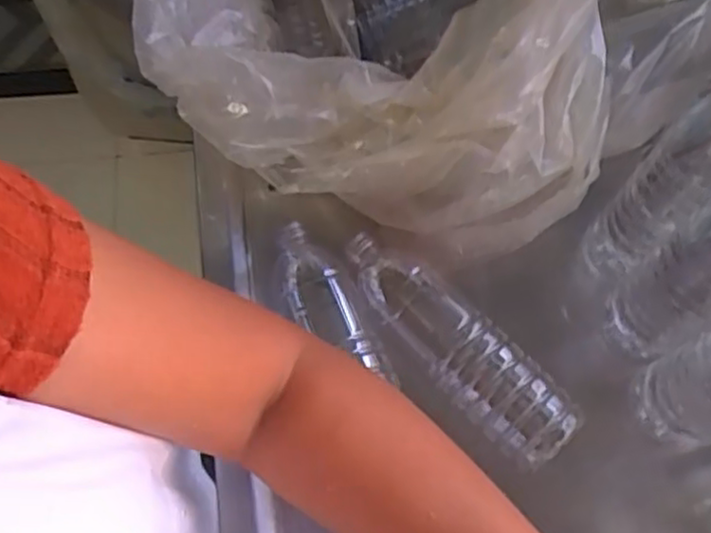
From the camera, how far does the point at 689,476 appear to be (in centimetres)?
50.8

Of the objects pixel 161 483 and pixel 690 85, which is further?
pixel 690 85

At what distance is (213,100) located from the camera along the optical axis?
0.554 m

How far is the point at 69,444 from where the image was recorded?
267 millimetres

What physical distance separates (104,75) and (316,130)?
3.090 feet

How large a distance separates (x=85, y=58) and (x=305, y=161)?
3.079ft

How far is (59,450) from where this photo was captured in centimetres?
26.0

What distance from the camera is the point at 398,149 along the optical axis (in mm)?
525

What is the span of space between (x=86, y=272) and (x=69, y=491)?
8.1cm

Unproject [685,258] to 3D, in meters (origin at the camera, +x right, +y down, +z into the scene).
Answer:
(0.201, -0.005, 0.433)

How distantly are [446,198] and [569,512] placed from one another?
258 mm

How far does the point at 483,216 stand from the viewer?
0.520m

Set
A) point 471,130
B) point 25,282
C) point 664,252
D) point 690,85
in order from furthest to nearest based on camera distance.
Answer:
point 690,85 > point 471,130 > point 664,252 > point 25,282

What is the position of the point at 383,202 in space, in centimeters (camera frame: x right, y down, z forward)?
(2.1, -4.9, 54.3)

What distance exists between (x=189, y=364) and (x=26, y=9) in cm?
181.7

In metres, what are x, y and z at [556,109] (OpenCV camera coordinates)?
(0.141, -0.110, 0.498)

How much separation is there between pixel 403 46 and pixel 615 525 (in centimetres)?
57.6

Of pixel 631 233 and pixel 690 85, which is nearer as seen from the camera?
pixel 631 233

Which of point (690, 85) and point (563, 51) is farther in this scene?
point (690, 85)

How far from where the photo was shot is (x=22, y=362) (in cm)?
24.0

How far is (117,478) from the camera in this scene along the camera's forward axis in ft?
0.967

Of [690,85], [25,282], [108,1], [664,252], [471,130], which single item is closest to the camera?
[25,282]

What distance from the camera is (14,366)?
238 mm
